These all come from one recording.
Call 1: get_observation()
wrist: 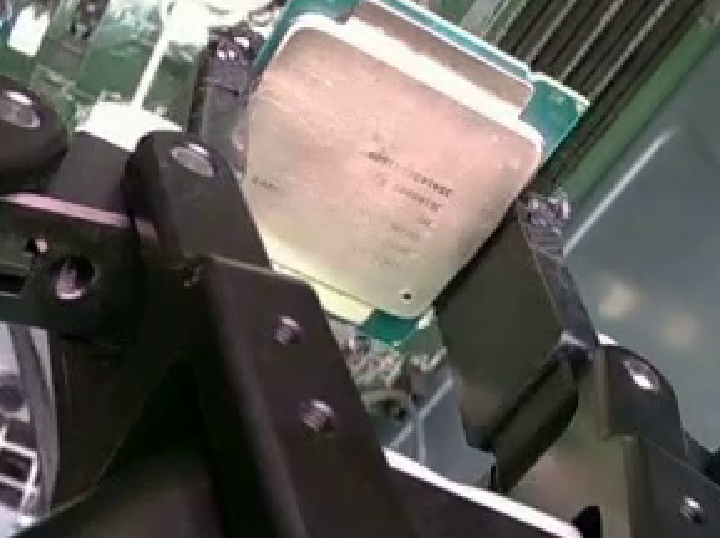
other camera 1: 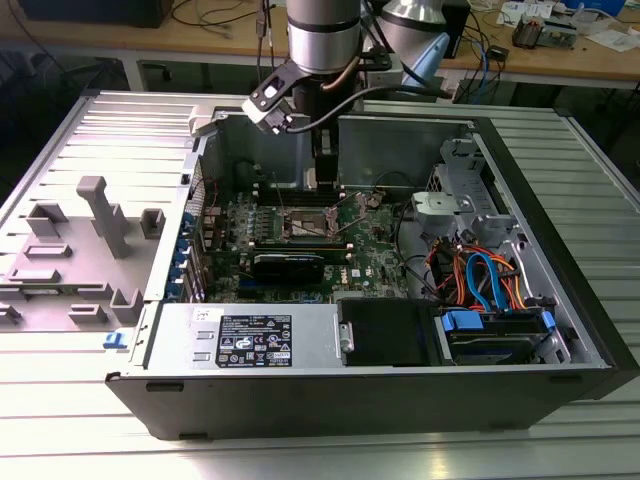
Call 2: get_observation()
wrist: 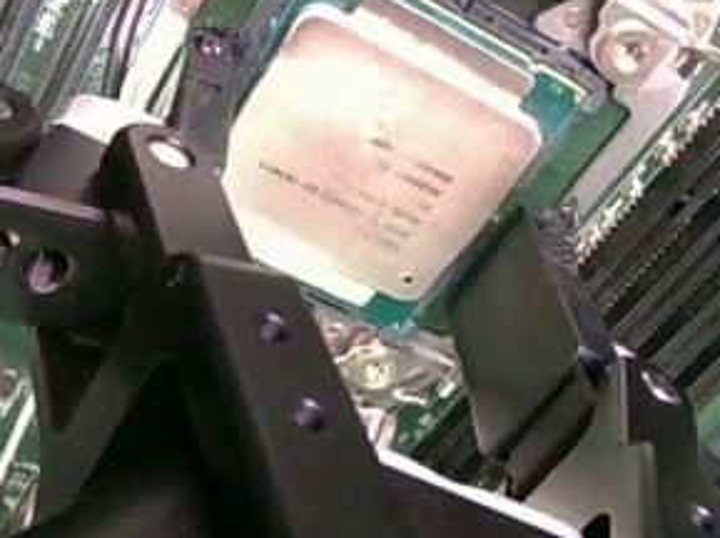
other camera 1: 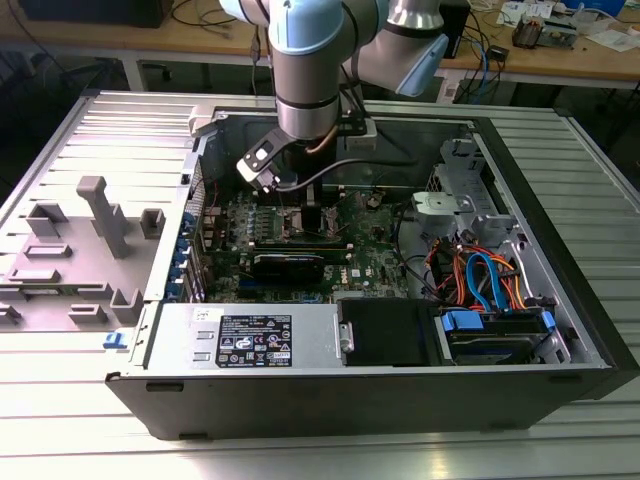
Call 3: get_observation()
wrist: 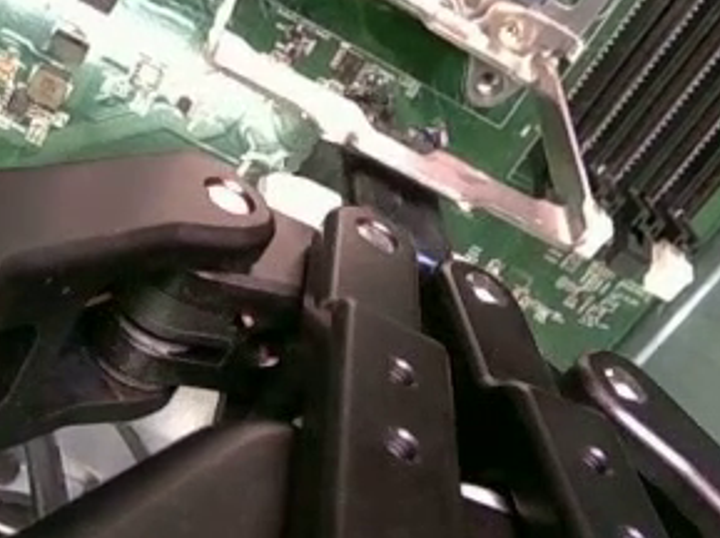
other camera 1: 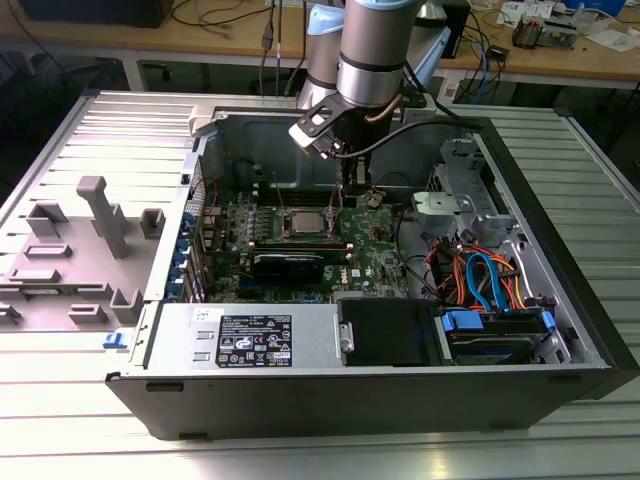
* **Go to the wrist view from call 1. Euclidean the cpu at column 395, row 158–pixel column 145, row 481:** 0.081 m
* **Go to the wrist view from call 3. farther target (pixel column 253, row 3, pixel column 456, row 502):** pixel column 253, row 3
